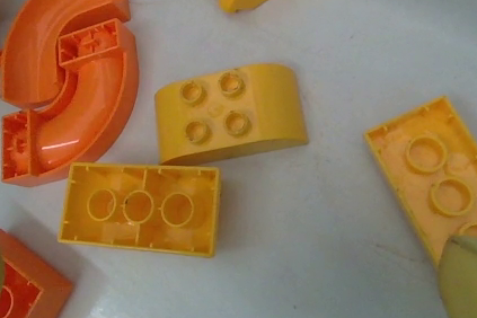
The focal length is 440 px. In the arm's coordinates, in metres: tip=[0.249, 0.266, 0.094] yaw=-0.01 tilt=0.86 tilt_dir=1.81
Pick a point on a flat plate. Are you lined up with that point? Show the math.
Flat plate: at (442, 177)
Where the gripper would land, going straight down: (278, 259)
Offset right in the picture: about 0.059 m
Offset up in the picture: about 0.026 m
Picture right, in the arm's axes = (cos(yaw), sin(yaw)) = (cos(-0.01), sin(-0.01)) = (1.000, -0.010)
Picture up, in the arm's axes = (-sin(yaw), cos(yaw)) = (0.010, 1.000)
Move = offset right * picture right + offset up * picture up = 0.059 * (1.000, -0.010) + 0.026 * (0.010, 1.000) = (0.059, 0.025) m
Target = tip + move = (0.249, 0.266) + (0.059, 0.025) = (0.308, 0.291) m
Distance to move = sqrt(0.059^2 + 0.025^2) = 0.064 m
Lined up (within 0.02 m)? 0.064 >= 0.02, so no
